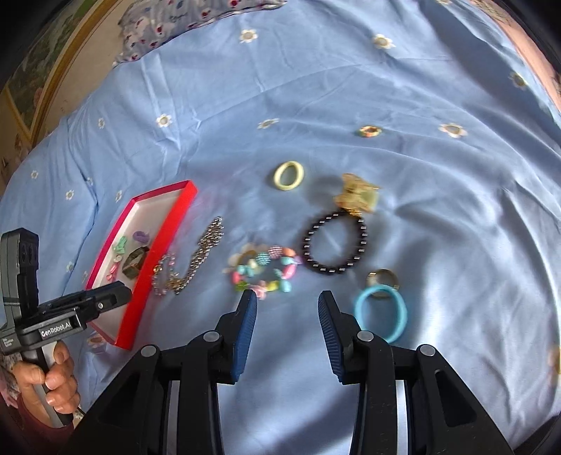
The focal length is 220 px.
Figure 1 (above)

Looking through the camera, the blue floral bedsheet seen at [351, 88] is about 33.6 centimeters away.
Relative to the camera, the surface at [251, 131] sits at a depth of 39.0 centimeters.
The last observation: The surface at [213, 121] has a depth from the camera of 46.5 centimeters.
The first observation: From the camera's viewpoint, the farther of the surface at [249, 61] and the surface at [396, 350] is the surface at [249, 61].
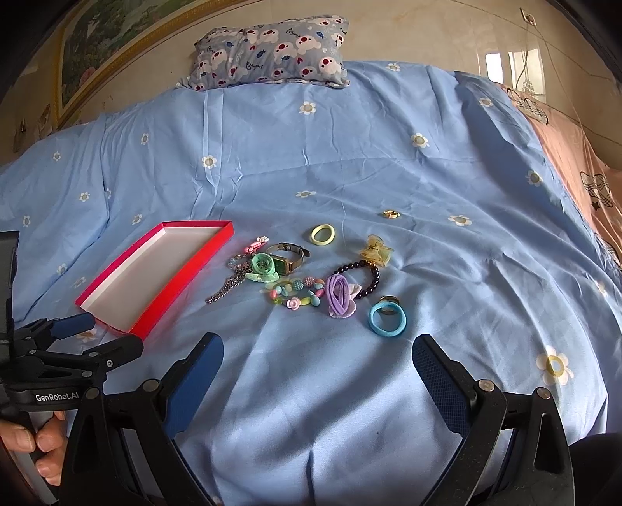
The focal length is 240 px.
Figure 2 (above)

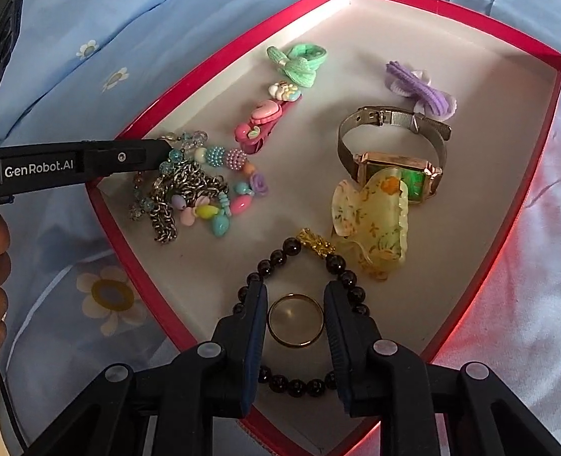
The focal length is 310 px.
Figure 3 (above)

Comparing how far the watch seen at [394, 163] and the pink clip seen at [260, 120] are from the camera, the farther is the pink clip.
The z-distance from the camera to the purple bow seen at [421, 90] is 15.0 centimeters.
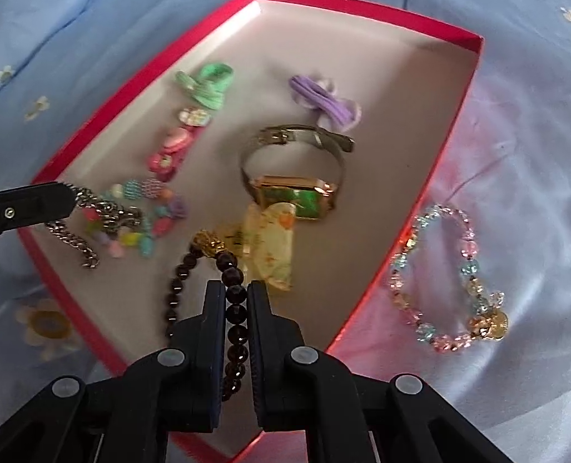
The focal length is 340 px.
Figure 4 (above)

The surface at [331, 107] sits 18.5 centimeters from the camera.
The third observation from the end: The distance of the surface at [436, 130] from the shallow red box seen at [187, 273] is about 67.6 centimeters.
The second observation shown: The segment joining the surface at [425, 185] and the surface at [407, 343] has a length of 43.7 centimeters.
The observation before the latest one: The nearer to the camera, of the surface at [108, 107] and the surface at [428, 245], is the surface at [428, 245].
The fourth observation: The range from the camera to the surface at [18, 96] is 36.9 centimeters.
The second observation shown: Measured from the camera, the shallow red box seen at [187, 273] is 31.8 centimeters away.
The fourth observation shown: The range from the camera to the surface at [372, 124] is 19.1 centimeters.
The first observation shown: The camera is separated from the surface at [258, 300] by 17.6 centimeters.
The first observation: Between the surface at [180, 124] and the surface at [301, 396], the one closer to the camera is the surface at [301, 396].
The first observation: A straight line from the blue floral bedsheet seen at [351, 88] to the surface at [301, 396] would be 47.7 centimeters long.
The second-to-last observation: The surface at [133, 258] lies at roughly 14.5 centimeters from the camera.
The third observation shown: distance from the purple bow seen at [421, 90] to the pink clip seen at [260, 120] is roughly 9.6 centimeters
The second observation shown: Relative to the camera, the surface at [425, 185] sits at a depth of 49.1 centimeters.
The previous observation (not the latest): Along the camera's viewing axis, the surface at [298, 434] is 10.2 centimeters out.
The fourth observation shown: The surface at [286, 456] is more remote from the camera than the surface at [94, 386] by 4.7 centimeters.
